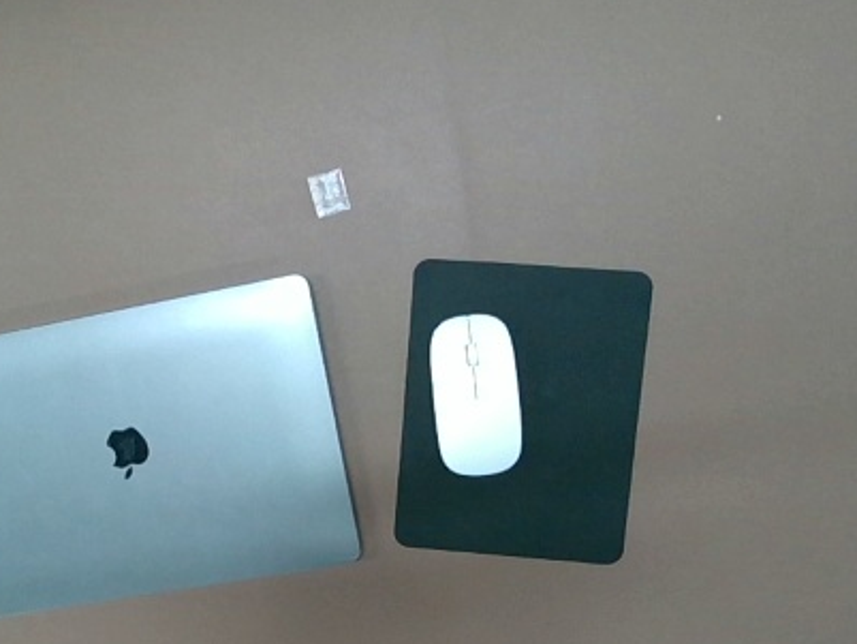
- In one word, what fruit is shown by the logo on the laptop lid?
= Apple
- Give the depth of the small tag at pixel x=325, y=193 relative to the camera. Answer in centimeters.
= 57.8
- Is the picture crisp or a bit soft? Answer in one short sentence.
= The picture is a bit soft, with little fine detail.
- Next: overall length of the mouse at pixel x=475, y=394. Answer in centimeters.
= 11.5
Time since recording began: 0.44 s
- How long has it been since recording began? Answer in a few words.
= 0.44 seconds
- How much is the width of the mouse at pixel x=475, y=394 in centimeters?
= 5.9
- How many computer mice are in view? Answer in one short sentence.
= There is one computer mouse in view.
